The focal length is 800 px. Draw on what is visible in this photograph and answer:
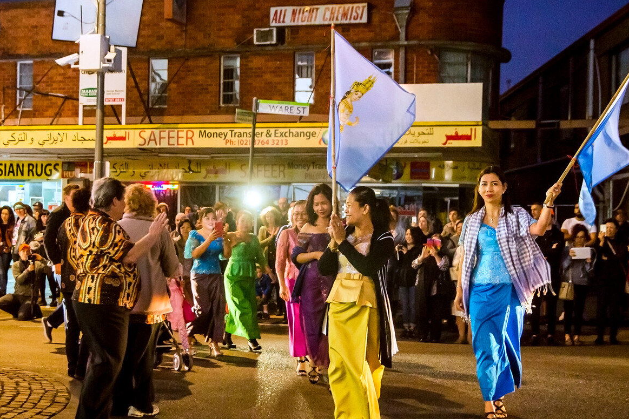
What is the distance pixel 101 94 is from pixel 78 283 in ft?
31.8

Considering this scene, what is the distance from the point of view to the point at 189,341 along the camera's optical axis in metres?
9.12

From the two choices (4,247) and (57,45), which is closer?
(4,247)

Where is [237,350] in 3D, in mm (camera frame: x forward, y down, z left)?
(9784, 1728, 945)

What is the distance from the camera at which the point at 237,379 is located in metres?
7.85

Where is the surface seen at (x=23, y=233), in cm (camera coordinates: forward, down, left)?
(1515, 45, 550)

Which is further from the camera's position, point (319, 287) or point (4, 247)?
point (4, 247)

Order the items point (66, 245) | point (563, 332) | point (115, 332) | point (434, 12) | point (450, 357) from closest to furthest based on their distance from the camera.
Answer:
point (115, 332)
point (66, 245)
point (450, 357)
point (563, 332)
point (434, 12)

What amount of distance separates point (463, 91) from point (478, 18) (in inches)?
139

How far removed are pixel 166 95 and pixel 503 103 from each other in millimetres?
18973

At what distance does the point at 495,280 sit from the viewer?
20.0ft

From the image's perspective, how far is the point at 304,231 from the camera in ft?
25.0

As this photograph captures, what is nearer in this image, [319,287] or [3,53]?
[319,287]

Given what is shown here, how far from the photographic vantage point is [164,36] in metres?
24.5

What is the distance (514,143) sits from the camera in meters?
35.2

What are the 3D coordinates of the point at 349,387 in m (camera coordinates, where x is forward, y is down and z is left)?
(5.43, 1.21, -0.24)

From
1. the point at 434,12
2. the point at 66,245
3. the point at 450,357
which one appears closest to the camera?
the point at 66,245

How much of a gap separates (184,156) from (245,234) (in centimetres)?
1444

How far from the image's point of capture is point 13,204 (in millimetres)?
25275

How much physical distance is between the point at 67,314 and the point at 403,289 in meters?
5.44

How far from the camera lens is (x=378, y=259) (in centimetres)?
563

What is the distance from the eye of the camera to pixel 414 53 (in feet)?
73.1

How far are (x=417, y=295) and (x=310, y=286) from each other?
396 cm
